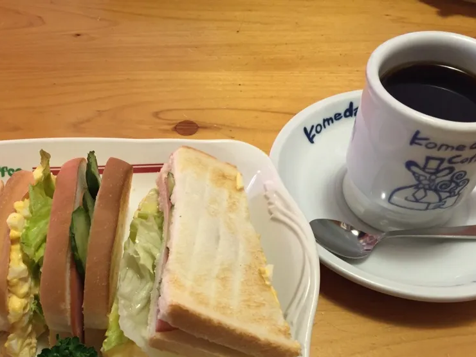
[request] Distance of the green lettuce at pixel (137, 268) from the lens?
(A) 52.9 centimeters
(B) 127.3 centimeters
(C) 34.1 centimeters
(D) 82.1 centimeters
[reply] C
[request] How far back from the lens is the toasted bread slice at pixel (219, 264)?
(A) 33.1 centimeters
(B) 17.2 centimeters
(C) 9.0 centimeters
(D) 4.7 centimeters
[reply] A
[request] gripper aperture needed for the toasted bread slice at pixel (219, 264)?
(A) 2.8 centimeters
(B) 5.0 centimeters
[reply] B
